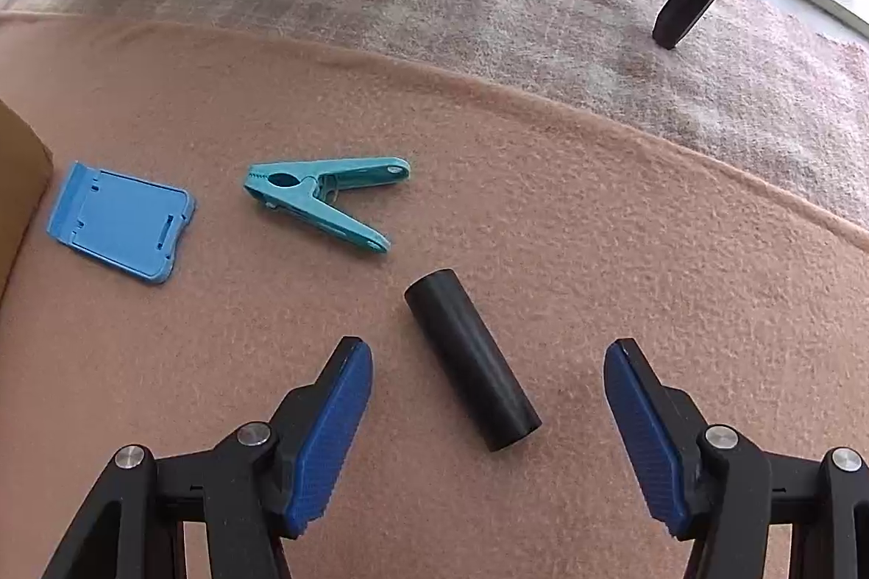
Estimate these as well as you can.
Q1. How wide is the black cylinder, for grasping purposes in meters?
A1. About 0.016 m.

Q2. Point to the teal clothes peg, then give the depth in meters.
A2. (x=319, y=199), 0.139 m

